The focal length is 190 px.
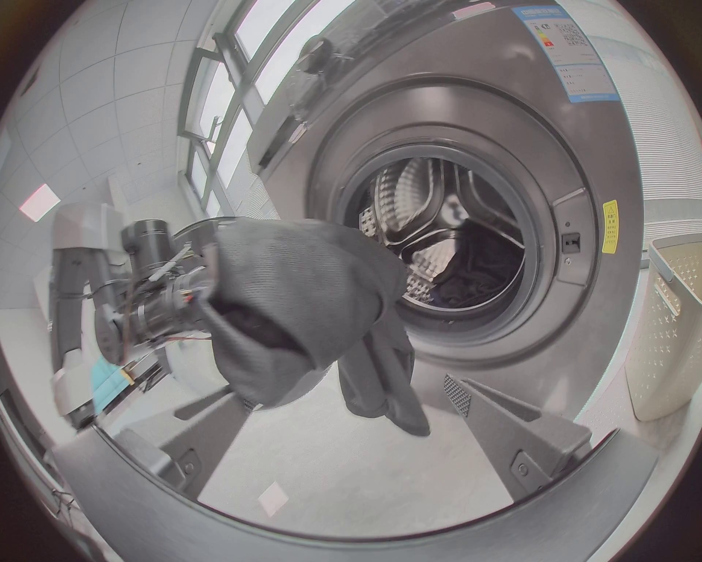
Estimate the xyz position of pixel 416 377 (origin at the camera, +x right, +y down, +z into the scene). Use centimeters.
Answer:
(16.0, 23.8, 42.4)

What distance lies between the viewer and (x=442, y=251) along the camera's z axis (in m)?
0.53

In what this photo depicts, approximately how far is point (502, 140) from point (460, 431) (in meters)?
0.59

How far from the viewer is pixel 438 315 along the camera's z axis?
1.167ft

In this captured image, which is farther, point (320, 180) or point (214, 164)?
point (214, 164)

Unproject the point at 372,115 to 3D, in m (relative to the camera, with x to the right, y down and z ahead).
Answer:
(0.025, -0.201, 0.185)

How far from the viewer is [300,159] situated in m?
0.28

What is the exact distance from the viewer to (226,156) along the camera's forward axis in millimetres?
1560

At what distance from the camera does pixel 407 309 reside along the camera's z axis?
0.39m

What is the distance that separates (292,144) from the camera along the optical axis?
0.890 ft

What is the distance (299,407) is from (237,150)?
2.09 meters

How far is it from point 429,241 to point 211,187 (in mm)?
2750

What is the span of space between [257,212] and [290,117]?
5.917ft

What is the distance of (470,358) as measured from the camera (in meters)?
0.29

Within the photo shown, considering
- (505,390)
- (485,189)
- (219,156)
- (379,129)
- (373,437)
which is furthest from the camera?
(219,156)

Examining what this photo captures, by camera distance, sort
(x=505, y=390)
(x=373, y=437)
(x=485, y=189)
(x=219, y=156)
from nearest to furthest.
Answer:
(x=505, y=390)
(x=485, y=189)
(x=373, y=437)
(x=219, y=156)

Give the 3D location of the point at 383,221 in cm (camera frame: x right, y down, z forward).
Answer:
(10.4, -19.4, 60.3)

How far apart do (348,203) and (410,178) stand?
0.30m

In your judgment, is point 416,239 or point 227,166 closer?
point 416,239

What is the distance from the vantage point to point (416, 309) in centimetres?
38.5

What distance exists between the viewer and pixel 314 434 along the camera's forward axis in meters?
0.53

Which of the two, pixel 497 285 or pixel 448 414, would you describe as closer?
pixel 497 285

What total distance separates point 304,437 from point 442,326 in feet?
1.97
